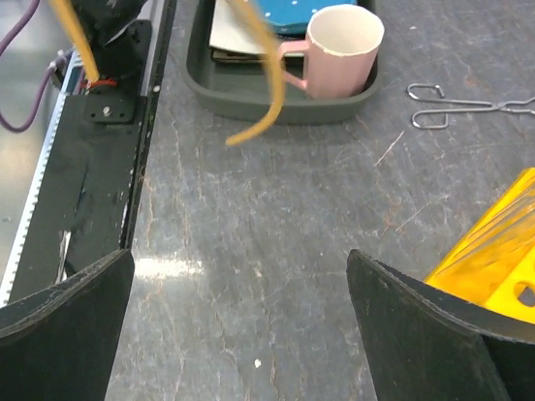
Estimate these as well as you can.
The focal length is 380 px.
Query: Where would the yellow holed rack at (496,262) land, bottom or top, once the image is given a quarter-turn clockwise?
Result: bottom
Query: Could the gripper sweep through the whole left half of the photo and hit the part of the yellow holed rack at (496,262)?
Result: no
